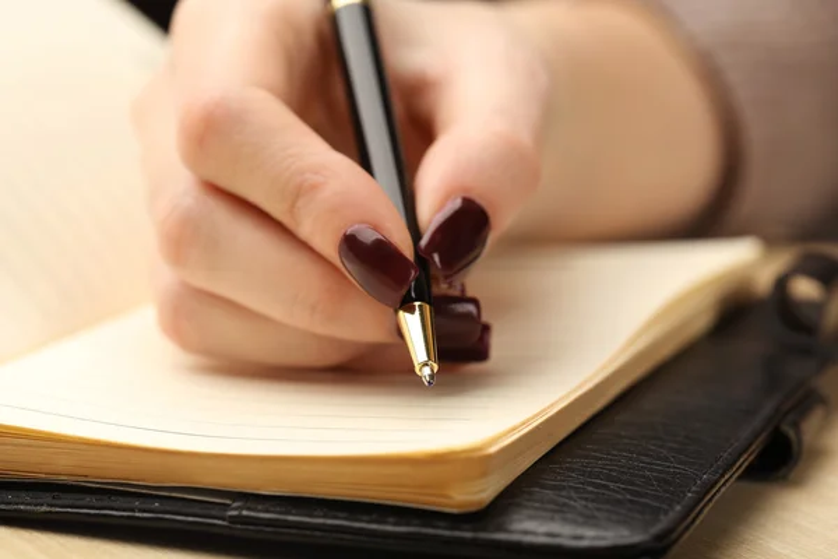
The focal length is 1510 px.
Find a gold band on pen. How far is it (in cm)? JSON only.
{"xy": [419, 338], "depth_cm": 25.3}
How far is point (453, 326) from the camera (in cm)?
26.5
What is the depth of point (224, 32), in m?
0.297
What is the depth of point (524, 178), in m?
0.286
